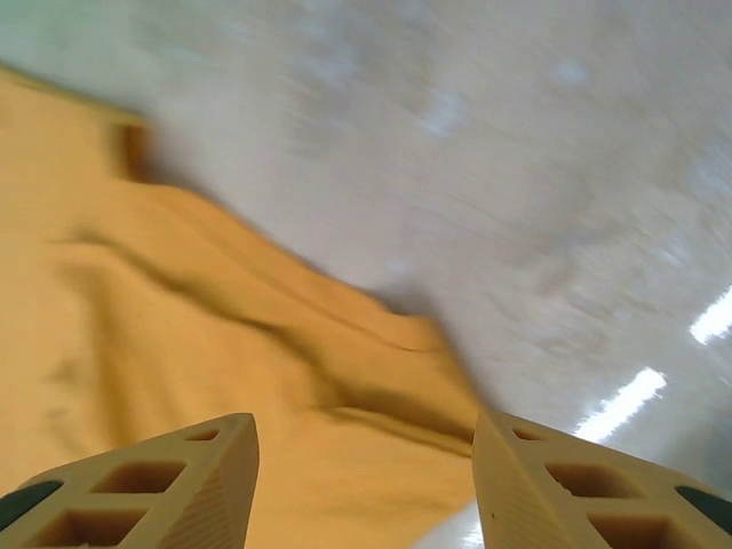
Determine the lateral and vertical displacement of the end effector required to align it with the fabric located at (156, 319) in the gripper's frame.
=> 0.120m to the left, then 0.066m down.
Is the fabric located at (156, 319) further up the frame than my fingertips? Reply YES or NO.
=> YES.
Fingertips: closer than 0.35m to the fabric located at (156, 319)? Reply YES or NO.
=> YES.
